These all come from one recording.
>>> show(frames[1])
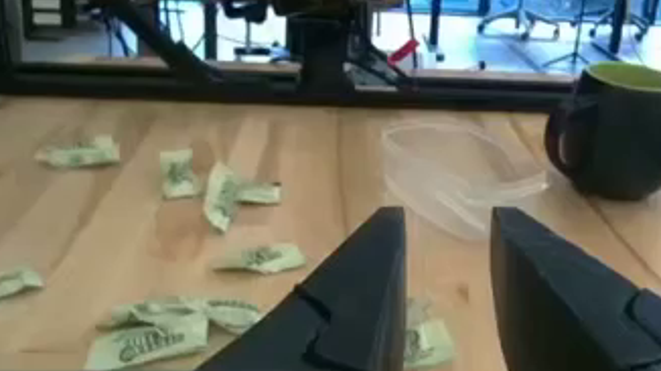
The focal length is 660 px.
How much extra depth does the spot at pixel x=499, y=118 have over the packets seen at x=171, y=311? 35.3 cm.
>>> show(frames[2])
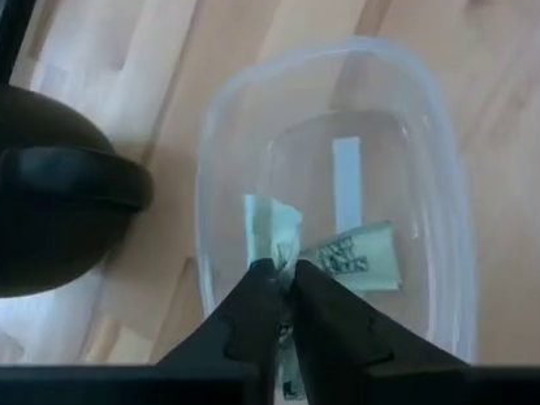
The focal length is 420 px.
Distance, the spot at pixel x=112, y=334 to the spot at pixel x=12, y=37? 21.7 cm
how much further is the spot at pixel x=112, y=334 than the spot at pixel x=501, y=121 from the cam It's 5.6 cm farther away.
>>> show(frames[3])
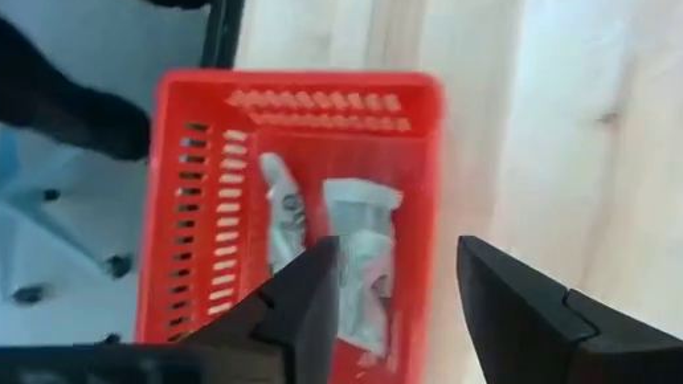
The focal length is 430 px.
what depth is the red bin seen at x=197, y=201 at I'd estimate 19.3 cm.
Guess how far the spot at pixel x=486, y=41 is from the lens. It's about 18.7 cm away.
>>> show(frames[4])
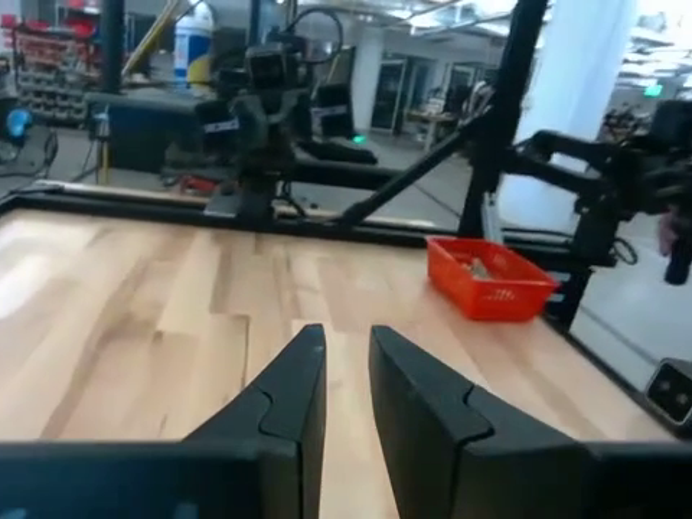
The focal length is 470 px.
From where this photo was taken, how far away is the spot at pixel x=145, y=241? 60.6 cm.
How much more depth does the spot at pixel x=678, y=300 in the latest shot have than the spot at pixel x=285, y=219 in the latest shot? Something like 212.0 cm.
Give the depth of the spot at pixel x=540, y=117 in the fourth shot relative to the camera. About 373.2 cm.
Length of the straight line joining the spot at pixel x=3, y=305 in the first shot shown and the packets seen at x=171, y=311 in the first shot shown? I get 10.1 cm.
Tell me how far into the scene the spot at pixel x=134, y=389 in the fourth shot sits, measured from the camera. Looks like 35.0 cm.
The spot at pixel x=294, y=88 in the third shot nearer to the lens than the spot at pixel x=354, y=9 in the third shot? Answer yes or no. yes
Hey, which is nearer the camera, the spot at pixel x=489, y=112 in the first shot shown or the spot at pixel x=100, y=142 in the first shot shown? The spot at pixel x=100, y=142 in the first shot shown is closer.
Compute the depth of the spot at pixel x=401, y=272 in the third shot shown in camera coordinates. It's roughly 19.6 cm from the lens.
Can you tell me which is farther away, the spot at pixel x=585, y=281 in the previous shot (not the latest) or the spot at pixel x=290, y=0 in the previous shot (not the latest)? My answer is the spot at pixel x=290, y=0 in the previous shot (not the latest).
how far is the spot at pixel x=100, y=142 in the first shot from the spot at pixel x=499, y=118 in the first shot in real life That's roughly 42.1 cm.
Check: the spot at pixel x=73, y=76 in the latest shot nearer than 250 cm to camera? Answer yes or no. no
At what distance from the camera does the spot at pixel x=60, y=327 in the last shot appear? Estimated at 40.3 cm.
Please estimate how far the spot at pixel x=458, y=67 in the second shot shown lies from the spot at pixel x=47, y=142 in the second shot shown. About 17.9 cm.
